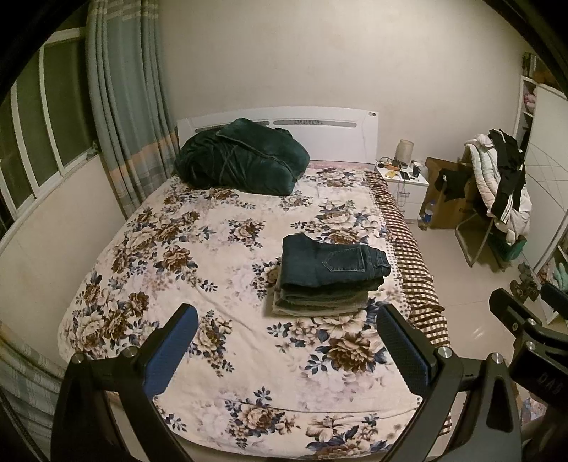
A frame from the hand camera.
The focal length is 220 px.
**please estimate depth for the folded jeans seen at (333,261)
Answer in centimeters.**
69.0 cm

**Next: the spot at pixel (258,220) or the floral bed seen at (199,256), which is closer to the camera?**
The floral bed seen at (199,256)

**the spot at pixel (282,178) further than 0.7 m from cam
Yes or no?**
Yes

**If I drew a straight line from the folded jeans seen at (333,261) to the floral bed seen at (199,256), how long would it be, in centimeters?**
64.5 cm

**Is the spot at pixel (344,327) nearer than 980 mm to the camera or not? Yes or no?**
Yes

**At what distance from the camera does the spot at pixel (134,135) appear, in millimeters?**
1279 mm

